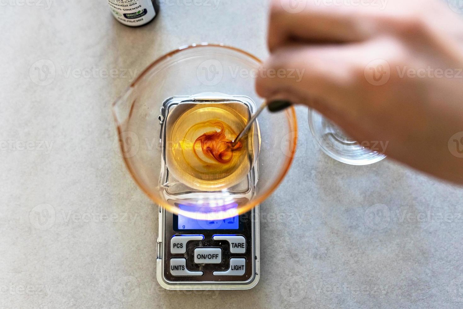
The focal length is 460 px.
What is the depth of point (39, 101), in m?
0.319
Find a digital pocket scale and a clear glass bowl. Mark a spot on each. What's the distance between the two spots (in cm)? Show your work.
Digital pocket scale: pixel (206, 238), depth ≈ 29.0 cm
Clear glass bowl: pixel (207, 90), depth ≈ 28.2 cm
Offset across the image ≈ 9.2 cm
Depth offset = 29.0 - 28.2 = 0.8 cm
Straight-line distance = √(offset across the image² + depth offset²) = √(9.2² + 0.8²) = 9.2 cm
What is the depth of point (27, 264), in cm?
30.5
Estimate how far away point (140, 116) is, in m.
0.265
